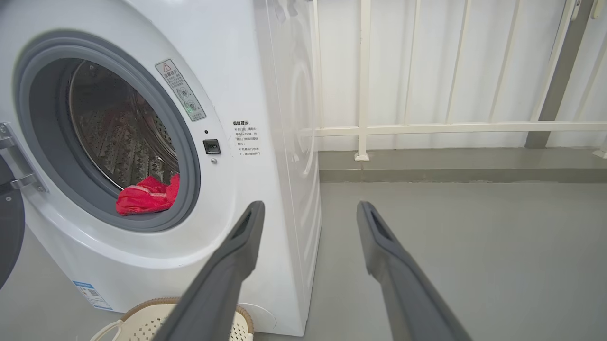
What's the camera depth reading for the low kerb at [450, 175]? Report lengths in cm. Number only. 99.9
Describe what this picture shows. A gripper points toward a grey floor beside an open white washing machine with red fabric in its drum, with a basket below and a white railing behind.
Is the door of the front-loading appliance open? Yes, it is open.
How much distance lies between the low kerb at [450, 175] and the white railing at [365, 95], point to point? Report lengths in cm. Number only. 51.1
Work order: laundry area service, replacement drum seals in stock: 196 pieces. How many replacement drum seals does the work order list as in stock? The work order lists 196 pieces in stock.
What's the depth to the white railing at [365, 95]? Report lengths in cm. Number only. 100.8
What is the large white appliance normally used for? It is normally used for washing clothes and other laundry.
